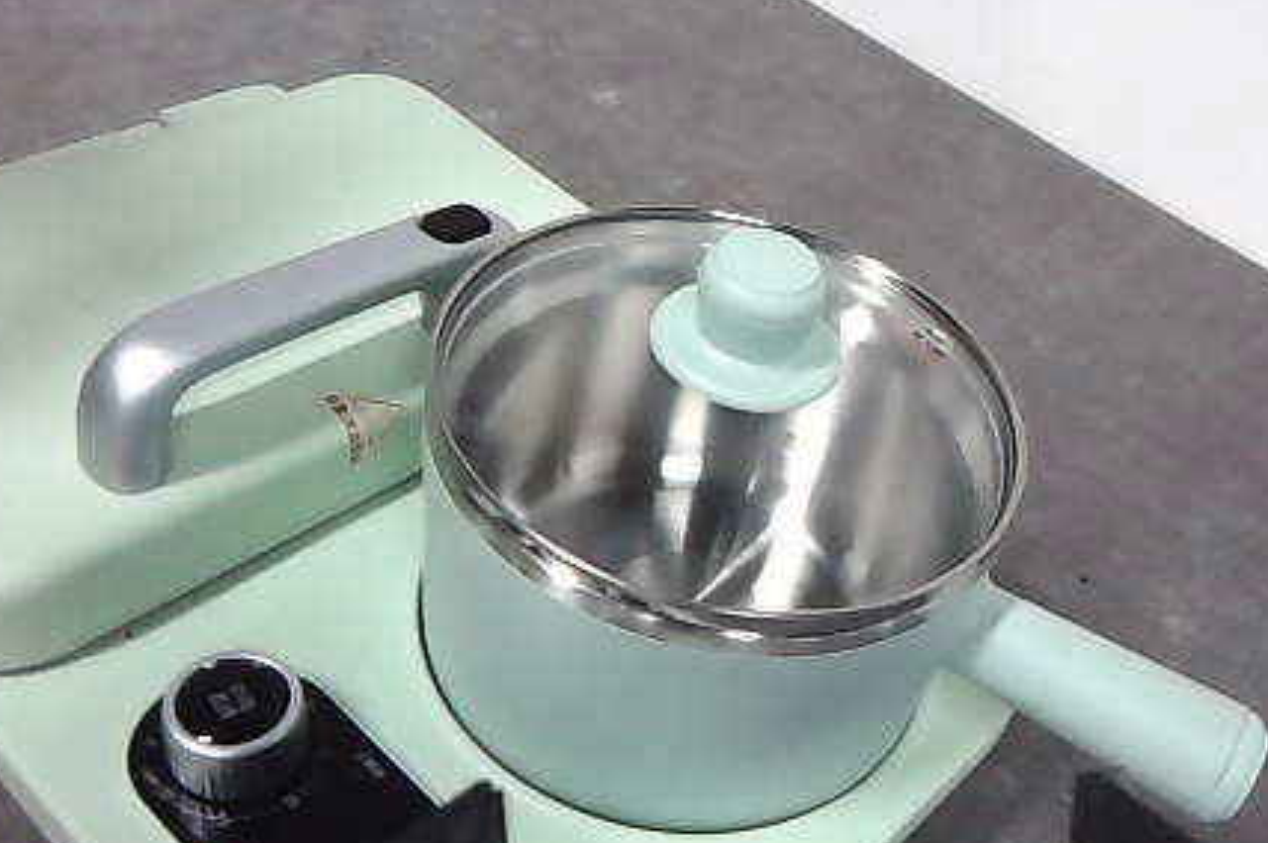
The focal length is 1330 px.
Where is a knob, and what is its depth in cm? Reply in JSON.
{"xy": [233, 707], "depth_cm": 33.3}
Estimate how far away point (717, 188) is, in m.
0.686
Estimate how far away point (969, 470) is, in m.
0.367
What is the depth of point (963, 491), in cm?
36.3
